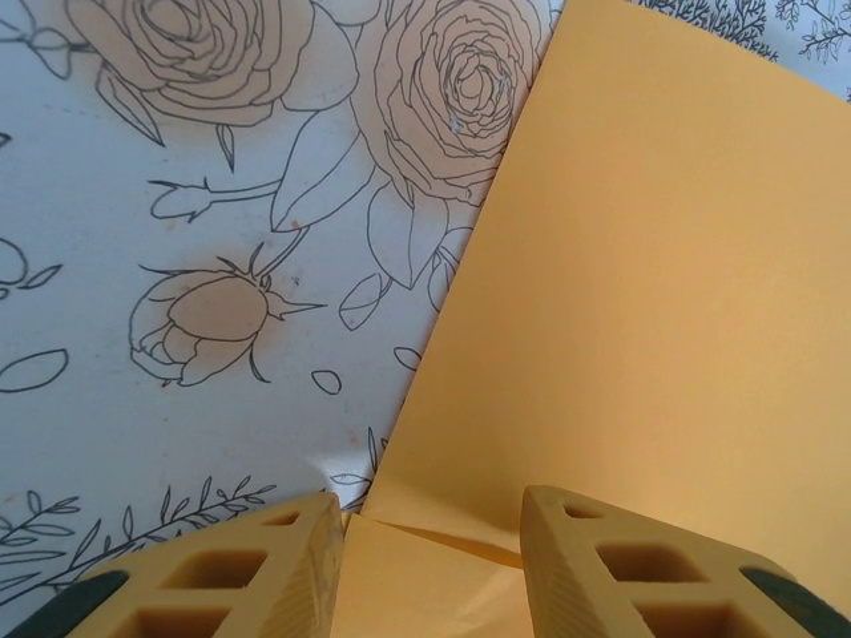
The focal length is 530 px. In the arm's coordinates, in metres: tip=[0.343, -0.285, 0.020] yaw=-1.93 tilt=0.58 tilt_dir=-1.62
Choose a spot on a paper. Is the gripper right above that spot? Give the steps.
Paper: at (638, 294)
Spot straight below the gripper: (410, 494)
Error right in the image ≈ 0.054 m
Error up in the image ≈ 0.032 m
Image right, in the arm's axes = (cos(yaw), sin(yaw)) = (cos(-1.93), sin(-1.93)) = (-0.352, -0.936)
Image up, in the arm's axes = (-sin(yaw), cos(yaw)) = (0.936, -0.352)
Move = error right × image right + error up × image up = 0.054 × (-0.352, -0.936) + 0.032 × (0.936, -0.352) = (0.011, -0.062) m
New position = tip + move = (0.343, -0.285) + (0.011, -0.062) = (0.354, -0.347) m
Length of the move = √(0.011² + (-0.062)²) = 0.063 m
Lined up (within 0.02 m)? 0.063 ≥ 0.02, so no
